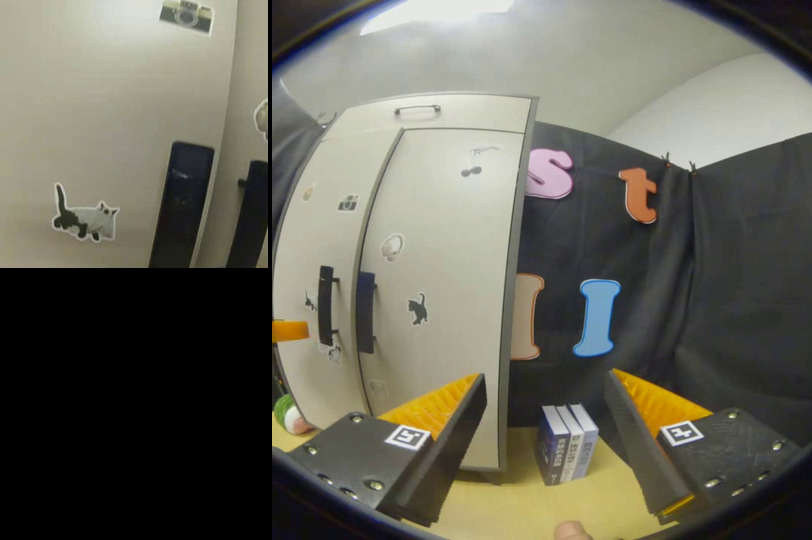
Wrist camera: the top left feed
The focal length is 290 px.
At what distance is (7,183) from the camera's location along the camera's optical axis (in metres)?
0.164

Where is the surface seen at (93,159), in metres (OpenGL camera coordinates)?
(-0.025, -0.017, -0.172)

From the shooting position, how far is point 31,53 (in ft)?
0.566

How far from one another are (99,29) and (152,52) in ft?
0.127

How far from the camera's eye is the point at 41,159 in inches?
6.62

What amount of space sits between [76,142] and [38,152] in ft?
0.080

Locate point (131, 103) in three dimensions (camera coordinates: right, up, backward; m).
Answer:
(-0.002, 0.022, -0.178)

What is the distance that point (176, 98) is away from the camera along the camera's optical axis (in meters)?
0.182

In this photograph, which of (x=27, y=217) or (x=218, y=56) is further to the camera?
(x=218, y=56)

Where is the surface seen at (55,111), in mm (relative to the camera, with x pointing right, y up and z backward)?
(-48, 16, -172)

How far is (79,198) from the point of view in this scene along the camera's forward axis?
0.169 m

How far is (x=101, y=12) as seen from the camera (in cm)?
18.1

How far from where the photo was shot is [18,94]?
0.556 ft

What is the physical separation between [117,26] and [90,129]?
0.264ft

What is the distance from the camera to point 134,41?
182mm

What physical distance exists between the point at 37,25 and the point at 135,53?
7.0 centimetres

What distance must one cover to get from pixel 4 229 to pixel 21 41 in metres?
0.139

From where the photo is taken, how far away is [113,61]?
0.179 meters

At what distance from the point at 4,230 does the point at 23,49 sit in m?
0.133
